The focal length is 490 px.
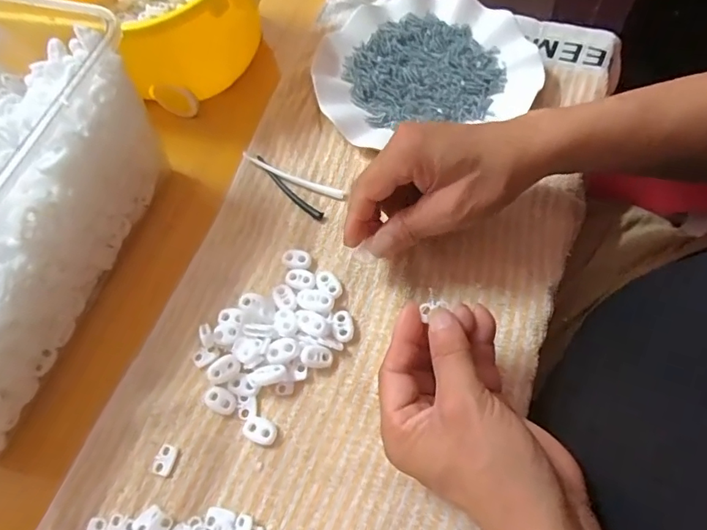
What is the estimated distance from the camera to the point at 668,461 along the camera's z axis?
1.024 ft

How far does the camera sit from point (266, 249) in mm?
379

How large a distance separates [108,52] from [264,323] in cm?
20.0

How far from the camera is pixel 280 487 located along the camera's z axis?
1.021 ft

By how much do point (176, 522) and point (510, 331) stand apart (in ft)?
0.80

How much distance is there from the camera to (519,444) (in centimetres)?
23.3

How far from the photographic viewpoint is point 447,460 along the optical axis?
244 mm

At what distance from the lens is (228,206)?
398 millimetres

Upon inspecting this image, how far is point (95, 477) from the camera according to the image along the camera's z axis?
32.7cm

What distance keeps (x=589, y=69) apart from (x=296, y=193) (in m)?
0.28

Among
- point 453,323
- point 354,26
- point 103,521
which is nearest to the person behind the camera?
point 453,323

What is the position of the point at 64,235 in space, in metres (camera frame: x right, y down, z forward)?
(-0.187, -0.020, 0.319)

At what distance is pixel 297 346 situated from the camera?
1.094ft

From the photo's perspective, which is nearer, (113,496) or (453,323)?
(453,323)

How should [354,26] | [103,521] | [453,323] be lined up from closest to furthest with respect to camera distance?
[453,323], [103,521], [354,26]

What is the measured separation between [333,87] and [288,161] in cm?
7.7

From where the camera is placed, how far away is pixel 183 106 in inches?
17.30

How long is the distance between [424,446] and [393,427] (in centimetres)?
2.1

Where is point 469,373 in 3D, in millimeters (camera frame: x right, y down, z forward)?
(60, 56, 254)

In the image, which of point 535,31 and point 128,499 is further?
point 535,31

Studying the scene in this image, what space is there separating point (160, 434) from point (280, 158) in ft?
0.75

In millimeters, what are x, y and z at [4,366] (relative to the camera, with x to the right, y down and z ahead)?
(-218, 63, 311)

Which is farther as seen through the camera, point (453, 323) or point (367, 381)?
point (367, 381)
